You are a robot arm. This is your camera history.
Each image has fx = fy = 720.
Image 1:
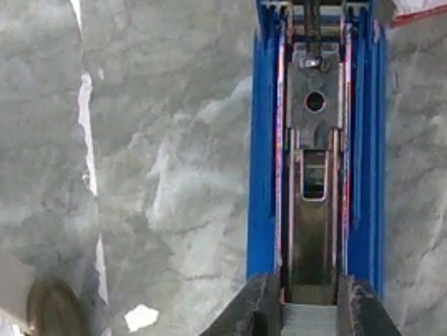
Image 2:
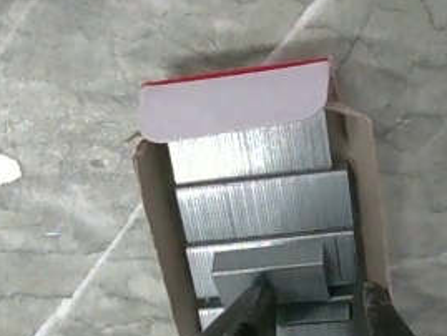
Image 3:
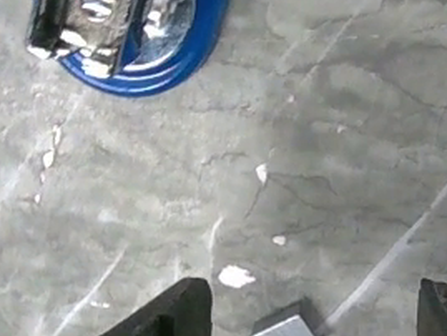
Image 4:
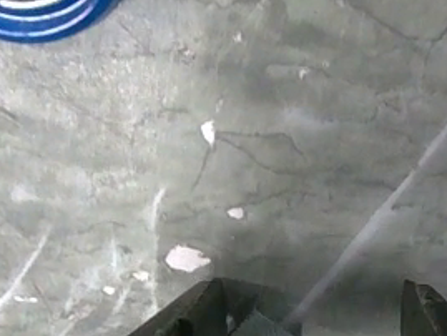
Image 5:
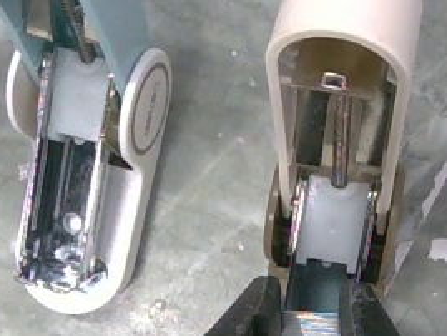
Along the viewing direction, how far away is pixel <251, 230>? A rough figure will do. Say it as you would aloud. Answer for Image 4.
Fifteen centimetres.
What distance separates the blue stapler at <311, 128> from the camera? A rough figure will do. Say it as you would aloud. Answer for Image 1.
Fifteen centimetres.
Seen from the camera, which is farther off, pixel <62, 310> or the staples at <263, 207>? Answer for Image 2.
Pixel <62, 310>.
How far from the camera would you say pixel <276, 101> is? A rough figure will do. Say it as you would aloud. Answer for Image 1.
Sixteen centimetres.
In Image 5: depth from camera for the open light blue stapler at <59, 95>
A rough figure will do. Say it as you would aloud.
Sixteen centimetres.
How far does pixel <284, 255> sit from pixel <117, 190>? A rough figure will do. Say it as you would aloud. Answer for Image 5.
Four centimetres.
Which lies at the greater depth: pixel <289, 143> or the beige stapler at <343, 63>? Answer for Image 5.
Pixel <289, 143>.
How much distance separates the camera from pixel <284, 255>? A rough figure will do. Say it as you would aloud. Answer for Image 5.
Sixteen centimetres.
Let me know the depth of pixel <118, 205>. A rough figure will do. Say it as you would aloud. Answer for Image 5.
Seventeen centimetres.
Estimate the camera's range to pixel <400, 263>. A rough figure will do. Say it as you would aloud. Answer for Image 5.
Seventeen centimetres.
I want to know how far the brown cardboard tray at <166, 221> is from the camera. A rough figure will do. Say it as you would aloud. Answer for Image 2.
Fifteen centimetres.
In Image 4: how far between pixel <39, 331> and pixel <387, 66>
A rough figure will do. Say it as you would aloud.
Nine centimetres.
